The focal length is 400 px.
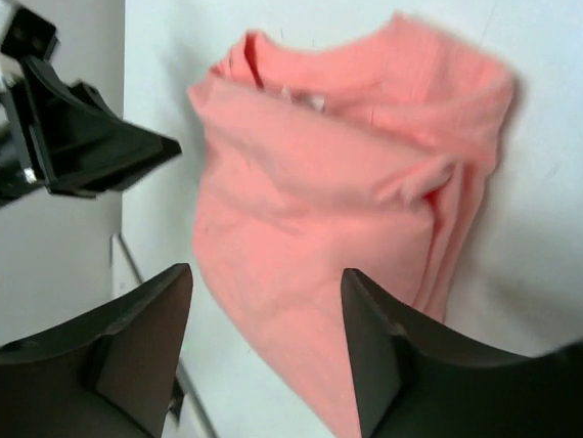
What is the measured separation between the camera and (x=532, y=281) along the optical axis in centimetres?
17.5

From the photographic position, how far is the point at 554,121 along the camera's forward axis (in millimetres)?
161

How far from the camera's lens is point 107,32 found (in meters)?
0.602

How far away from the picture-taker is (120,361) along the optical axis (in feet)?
0.262

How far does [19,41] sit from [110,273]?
655mm

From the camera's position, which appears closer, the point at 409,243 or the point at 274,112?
the point at 409,243

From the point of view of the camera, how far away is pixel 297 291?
0.257m

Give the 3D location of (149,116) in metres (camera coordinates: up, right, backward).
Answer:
(0.140, -0.194, -0.546)

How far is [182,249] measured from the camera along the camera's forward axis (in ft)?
1.712

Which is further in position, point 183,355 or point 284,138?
point 183,355

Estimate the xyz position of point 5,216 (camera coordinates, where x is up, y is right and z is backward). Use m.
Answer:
(0.005, -0.506, -0.690)

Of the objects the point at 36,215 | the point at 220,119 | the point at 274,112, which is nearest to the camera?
the point at 274,112

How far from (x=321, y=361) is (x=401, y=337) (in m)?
0.171

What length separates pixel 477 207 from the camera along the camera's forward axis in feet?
0.601

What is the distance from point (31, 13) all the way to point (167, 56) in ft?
0.493

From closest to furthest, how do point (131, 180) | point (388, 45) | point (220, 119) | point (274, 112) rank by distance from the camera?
1. point (388, 45)
2. point (274, 112)
3. point (220, 119)
4. point (131, 180)

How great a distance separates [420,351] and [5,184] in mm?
380

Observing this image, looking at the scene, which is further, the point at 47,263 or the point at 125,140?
the point at 47,263

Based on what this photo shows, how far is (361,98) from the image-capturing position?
23.0 centimetres

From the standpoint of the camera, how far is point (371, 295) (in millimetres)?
110

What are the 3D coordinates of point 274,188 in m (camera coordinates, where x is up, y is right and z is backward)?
(0.020, -0.011, -0.264)

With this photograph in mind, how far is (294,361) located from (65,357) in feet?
0.713

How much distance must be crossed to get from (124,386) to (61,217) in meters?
0.778
